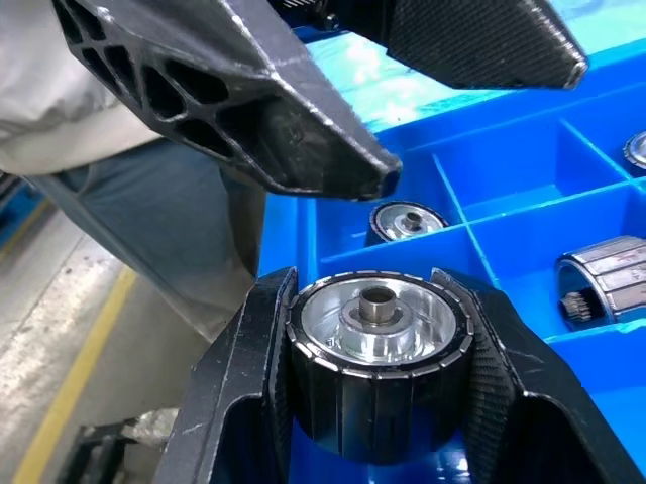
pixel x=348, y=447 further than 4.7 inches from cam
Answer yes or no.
No.

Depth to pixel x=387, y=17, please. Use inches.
4.0 inches.

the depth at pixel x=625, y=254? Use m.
0.120 metres.

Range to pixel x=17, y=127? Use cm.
32.0 centimetres.

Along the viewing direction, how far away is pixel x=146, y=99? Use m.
0.071 metres.

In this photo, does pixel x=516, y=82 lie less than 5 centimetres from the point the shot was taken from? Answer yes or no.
No.

